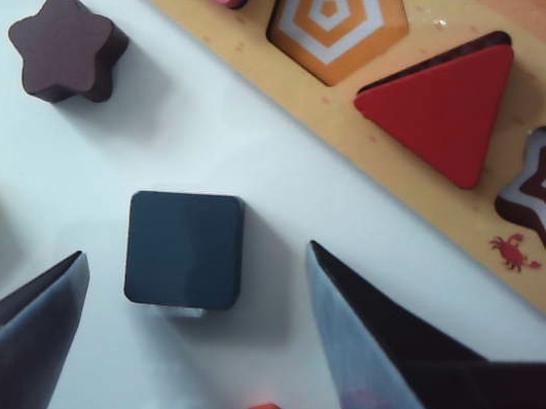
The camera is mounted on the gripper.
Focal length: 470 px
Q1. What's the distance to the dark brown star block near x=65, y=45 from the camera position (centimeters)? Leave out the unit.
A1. 14.1

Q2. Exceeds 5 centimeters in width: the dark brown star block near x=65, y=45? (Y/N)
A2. N

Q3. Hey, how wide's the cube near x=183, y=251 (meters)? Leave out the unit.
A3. 0.033

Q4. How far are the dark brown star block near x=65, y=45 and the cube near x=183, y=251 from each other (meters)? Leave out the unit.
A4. 0.071

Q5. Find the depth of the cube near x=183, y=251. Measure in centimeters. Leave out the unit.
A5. 13.1

